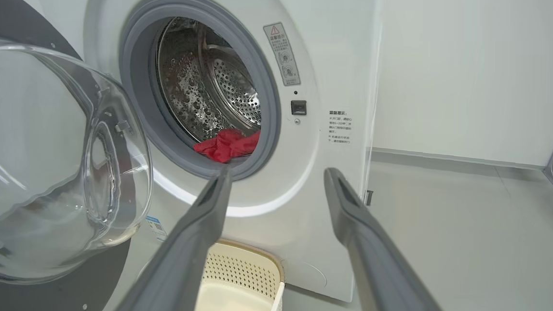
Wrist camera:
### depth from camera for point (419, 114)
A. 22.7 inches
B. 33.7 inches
B.

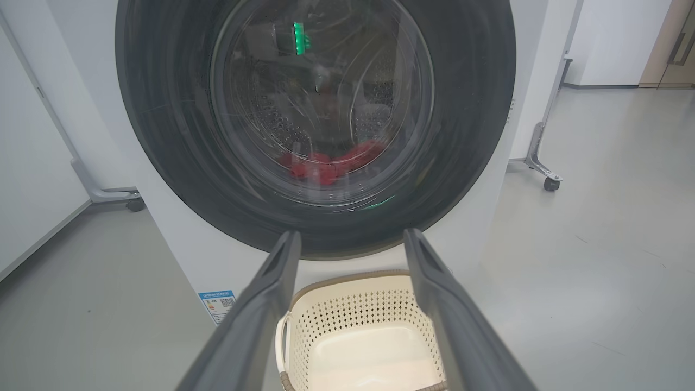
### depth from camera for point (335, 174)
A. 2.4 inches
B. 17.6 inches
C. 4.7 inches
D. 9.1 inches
B.

